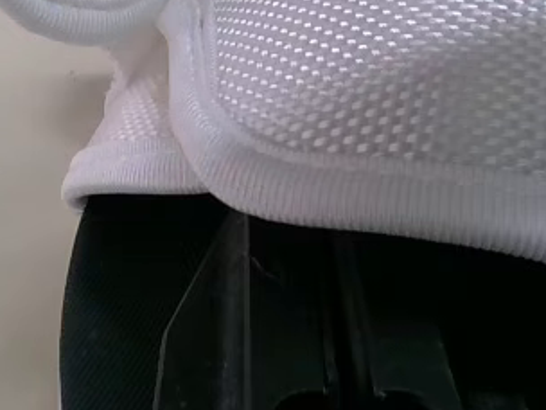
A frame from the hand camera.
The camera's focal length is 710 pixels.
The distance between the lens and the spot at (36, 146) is 6 in.
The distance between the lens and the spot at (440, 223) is 2 in.
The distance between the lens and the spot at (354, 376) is 2 in.
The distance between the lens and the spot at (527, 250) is 2 in.
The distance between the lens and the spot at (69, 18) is 3 in.
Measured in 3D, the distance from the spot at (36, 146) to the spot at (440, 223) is 4 in.
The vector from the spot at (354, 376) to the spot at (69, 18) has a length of 2 in.
